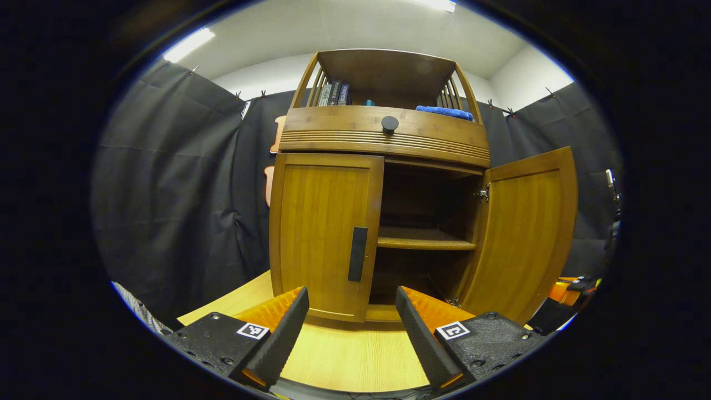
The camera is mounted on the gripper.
Between the point at column 348, row 190 and the point at column 226, row 255, the more distant from the lens is the point at column 226, row 255.
The photo places the point at column 308, row 157 at a depth of 0.403 meters.
The distance between the lens and the point at column 359, row 270 is 0.376 meters.
A string stretched from the point at column 308, row 157 to the point at column 348, row 190 would measure 0.132 meters.
Looking through the camera, the point at column 474, row 159 is about 0.364 meters away.
distance from the point at column 284, row 240 to the point at column 359, row 270 is roughly 0.204 meters
